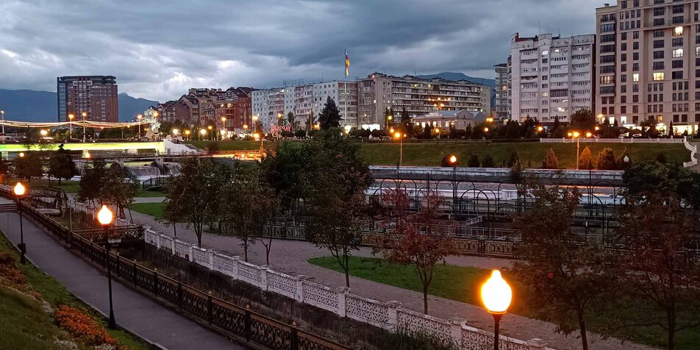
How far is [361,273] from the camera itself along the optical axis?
23.3m

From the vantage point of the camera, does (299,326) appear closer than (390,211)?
Yes

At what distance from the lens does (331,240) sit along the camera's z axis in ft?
66.4

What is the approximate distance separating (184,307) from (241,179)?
32.6 feet

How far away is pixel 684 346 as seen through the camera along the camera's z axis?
1448 cm

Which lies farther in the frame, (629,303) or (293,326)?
(629,303)

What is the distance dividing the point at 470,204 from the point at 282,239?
1456cm

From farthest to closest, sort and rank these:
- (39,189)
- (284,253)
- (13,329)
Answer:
(39,189) → (284,253) → (13,329)

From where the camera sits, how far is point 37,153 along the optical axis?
256ft

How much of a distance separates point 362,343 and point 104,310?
785 cm

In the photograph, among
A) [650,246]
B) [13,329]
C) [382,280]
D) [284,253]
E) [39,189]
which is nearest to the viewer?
[13,329]

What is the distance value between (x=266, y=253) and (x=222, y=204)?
305 cm

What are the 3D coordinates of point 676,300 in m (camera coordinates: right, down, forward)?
(6.69, 2.57, 12.15)

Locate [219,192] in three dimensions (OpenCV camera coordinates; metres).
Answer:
(-6.22, 0.83, 27.63)

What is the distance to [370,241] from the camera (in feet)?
90.1

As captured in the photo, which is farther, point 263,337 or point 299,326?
point 299,326

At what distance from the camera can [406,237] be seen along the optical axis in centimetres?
1663

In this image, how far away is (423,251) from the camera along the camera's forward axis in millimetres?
16502

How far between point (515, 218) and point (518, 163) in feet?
138

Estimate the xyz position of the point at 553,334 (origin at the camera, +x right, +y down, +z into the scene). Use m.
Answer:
(5.39, 4.24, 15.65)

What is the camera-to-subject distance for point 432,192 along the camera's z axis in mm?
22423

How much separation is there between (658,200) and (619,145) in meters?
66.2

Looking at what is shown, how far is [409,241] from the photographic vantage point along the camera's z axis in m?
16.5
